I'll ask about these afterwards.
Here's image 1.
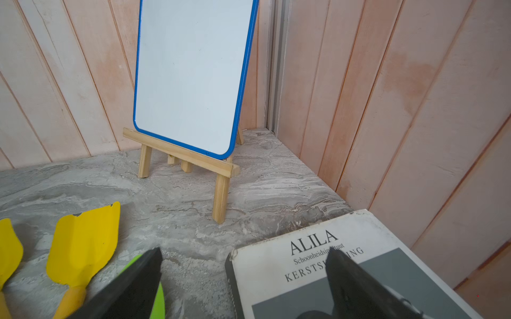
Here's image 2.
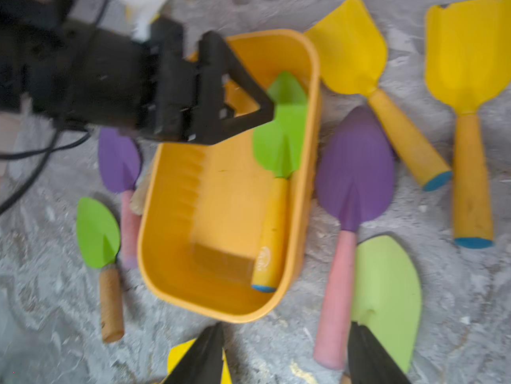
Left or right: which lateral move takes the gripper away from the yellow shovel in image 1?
right
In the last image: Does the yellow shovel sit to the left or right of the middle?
right
